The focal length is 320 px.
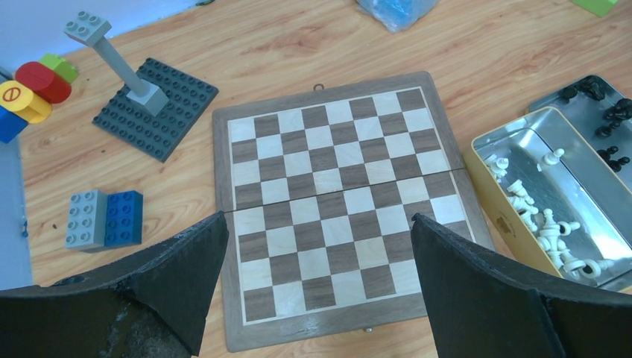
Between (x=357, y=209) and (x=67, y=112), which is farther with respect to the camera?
(x=67, y=112)

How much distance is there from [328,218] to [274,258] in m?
0.071

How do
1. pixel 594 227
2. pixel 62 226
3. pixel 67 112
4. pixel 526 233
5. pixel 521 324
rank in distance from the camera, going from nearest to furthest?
pixel 521 324
pixel 526 233
pixel 594 227
pixel 62 226
pixel 67 112

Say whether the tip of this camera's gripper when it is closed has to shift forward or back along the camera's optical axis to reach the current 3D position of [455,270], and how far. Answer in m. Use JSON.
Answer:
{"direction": "back", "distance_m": 0.048}

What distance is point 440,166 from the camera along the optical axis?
0.370 m

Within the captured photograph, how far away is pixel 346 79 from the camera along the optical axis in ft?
1.488

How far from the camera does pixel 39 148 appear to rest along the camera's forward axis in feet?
1.442

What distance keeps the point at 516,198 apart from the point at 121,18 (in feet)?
2.034

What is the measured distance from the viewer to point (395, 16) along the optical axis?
1.524ft

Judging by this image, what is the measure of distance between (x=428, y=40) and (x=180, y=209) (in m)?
0.417

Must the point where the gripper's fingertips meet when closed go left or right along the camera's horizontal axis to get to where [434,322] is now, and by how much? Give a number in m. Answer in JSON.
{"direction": "right", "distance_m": 0.044}

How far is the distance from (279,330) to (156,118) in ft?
1.047

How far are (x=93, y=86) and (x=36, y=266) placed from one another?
0.260 meters

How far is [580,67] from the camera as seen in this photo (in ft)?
1.437

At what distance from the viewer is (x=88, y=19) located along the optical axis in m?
0.321

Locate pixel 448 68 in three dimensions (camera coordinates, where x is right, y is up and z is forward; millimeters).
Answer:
(178, 160, 451)

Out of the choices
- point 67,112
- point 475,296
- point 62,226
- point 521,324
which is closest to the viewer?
point 521,324

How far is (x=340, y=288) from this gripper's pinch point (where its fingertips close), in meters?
0.201

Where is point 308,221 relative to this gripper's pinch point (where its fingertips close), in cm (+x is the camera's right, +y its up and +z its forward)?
(-1.3, -2.6, 20.6)

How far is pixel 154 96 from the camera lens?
0.421 m

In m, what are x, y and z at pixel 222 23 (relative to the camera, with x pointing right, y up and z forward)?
(-0.157, 0.251, 0.507)

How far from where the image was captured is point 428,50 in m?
0.464

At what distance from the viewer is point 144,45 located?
49.9cm

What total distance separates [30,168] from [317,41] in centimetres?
43.4

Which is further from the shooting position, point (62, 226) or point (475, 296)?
point (62, 226)

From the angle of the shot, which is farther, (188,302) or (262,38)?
(262,38)

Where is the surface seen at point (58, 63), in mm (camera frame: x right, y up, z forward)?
(-374, 168, 453)
